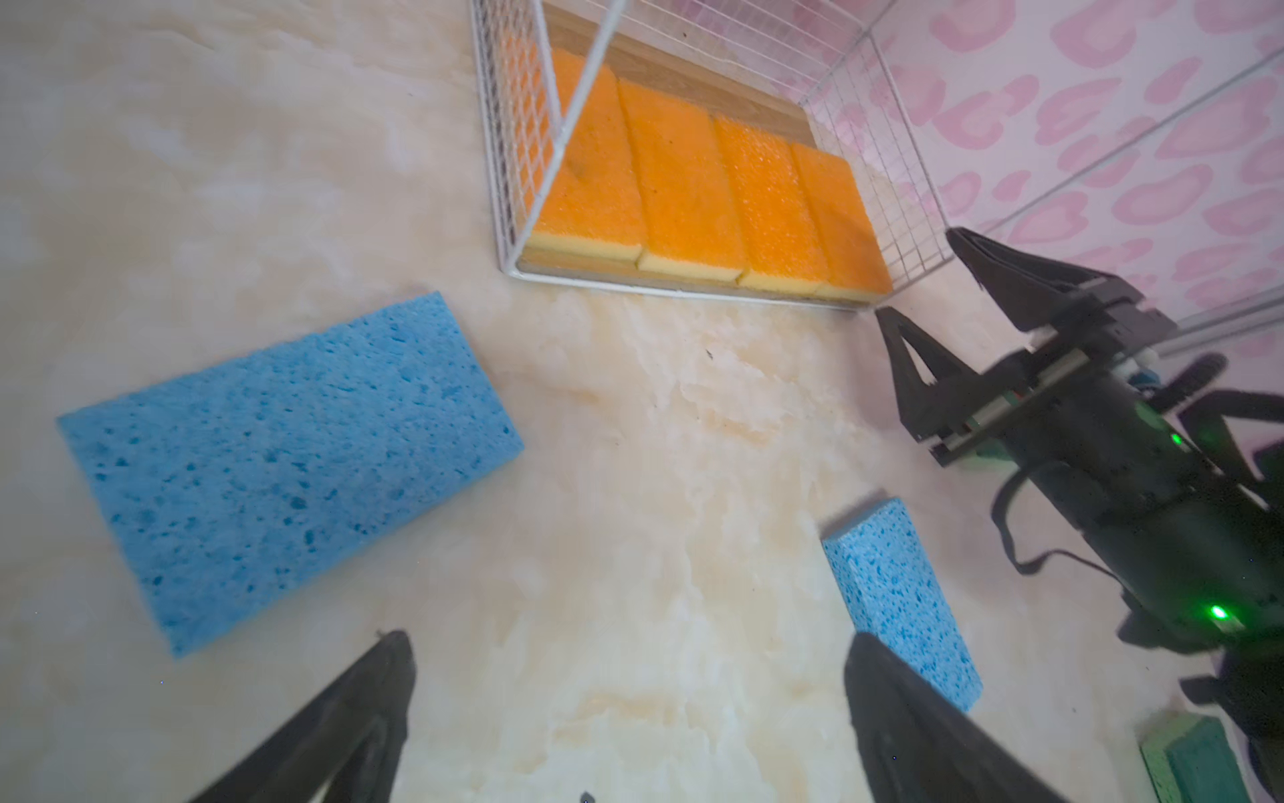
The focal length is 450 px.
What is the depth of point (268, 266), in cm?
18.4
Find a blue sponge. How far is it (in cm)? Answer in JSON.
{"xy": [261, 464], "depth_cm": 15.0}
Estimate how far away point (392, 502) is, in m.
0.164
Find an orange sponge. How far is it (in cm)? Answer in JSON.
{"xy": [858, 269], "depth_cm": 33.2}
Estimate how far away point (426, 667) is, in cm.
16.6
